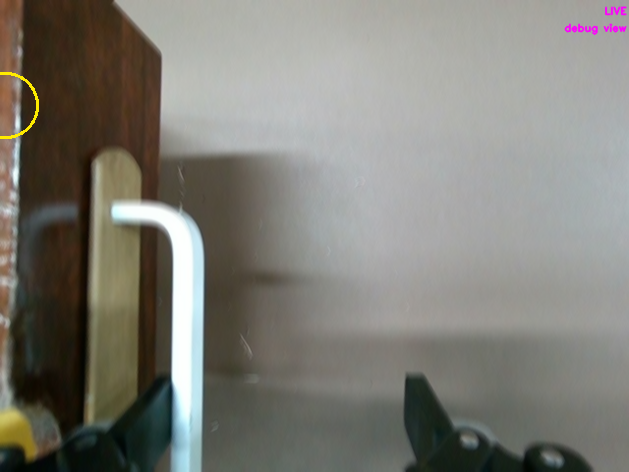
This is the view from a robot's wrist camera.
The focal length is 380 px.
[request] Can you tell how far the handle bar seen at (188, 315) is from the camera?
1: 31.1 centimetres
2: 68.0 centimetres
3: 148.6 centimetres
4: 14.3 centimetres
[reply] 4
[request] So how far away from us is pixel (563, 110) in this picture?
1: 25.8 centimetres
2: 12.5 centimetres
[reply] 1
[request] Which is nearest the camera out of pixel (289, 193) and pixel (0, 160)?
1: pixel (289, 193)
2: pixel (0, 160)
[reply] 2
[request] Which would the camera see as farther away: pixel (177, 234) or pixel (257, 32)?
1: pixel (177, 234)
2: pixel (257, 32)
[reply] 2
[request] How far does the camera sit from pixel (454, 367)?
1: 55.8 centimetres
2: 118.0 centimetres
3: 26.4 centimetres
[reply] 3
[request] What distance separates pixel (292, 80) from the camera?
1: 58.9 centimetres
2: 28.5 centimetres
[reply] 2
